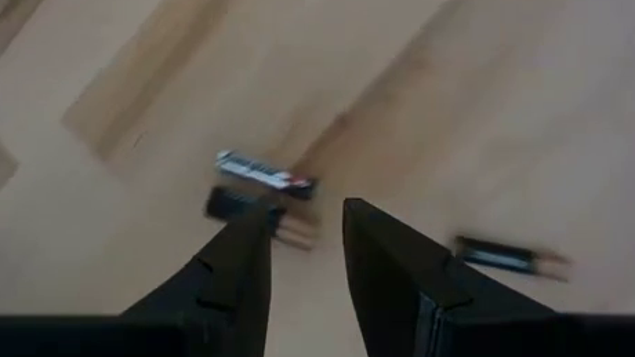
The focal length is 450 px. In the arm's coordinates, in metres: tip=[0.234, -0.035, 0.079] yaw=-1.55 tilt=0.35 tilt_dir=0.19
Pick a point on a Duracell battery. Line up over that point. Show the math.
Duracell battery: at (512, 258)
Spot straight below the gripper: (296, 186)
Error right in the image ≈ 0.089 m
Error up in the image ≈ -0.030 m
Image right, in the arm's axes = (cos(yaw), sin(yaw)) = (cos(-1.55), sin(-1.55)) = (0.021, -1.000)
Image up, in the arm's axes = (-sin(yaw), cos(yaw)) = (1.000, 0.021)
Move = error right × image right + error up × image up = 0.089 × (0.021, -1.000) + (-0.030) × (1.000, 0.021) = (-0.028, -0.090) m
Goal = tip + move = (0.234, -0.035) + (-0.028, -0.090) = (0.206, -0.125) m
Distance to move = √((-0.028)² + (-0.090)²) = 0.094 m
Lined up before the move (within 0.02 m)? 0.094 ≥ 0.02, so no
